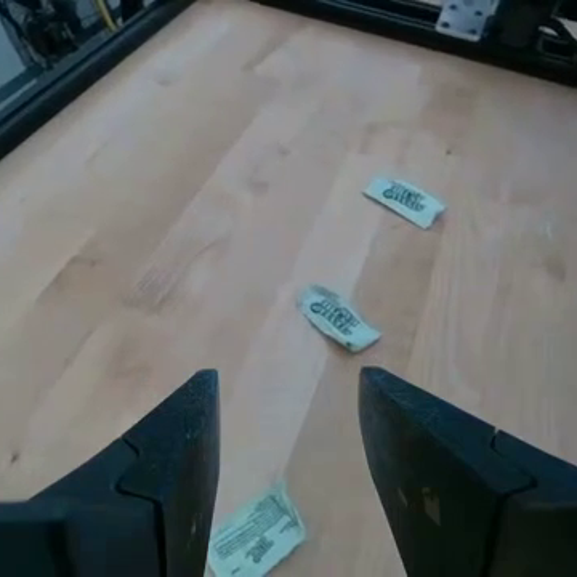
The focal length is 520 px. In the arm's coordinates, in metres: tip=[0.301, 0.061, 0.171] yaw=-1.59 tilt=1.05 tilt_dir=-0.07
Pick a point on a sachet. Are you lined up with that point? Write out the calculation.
Sachet: at (258, 531)
Where the gripper would land if lowered vertically: (223, 575)
Offset right in the picture ≈ 0.018 m
Offset up in the picture ≈ 0.019 m
Picture right, in the arm's axes = (cos(yaw), sin(yaw)) = (cos(-1.59), sin(-1.59)) = (-0.019, -1.000)
Picture up, in the arm's axes = (-sin(yaw), cos(yaw)) = (1.000, -0.019)
Move = offset right * picture right + offset up * picture up = 0.018 * (-0.019, -1.000) + 0.019 * (1.000, -0.019) = (0.019, -0.018) m
Goal = tip + move = (0.301, 0.061) + (0.019, -0.018) = (0.320, 0.043) m
Distance to move = sqrt(0.019^2 + (-0.018)^2) = 0.026 m
Lined up (within 0.02 m)? 0.026 >= 0.02, so no
